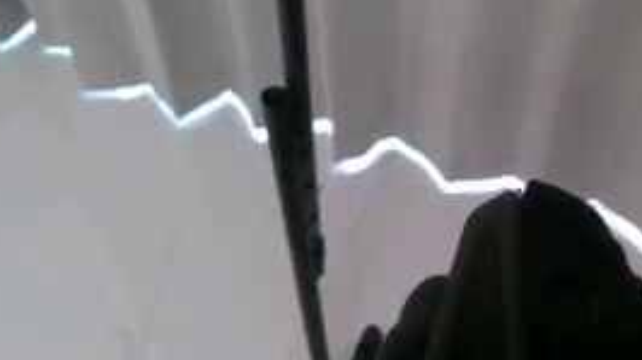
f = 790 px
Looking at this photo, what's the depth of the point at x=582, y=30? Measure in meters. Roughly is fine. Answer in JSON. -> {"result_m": 1.20}
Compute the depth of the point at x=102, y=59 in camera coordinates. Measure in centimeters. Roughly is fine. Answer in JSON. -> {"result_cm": 172}
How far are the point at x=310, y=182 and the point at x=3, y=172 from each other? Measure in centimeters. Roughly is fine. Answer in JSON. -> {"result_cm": 104}
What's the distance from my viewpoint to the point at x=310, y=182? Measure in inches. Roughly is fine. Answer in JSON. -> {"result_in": 30}
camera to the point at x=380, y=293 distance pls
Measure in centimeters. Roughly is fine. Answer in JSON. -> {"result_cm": 141}
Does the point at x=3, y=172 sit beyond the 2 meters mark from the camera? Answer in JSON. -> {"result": false}
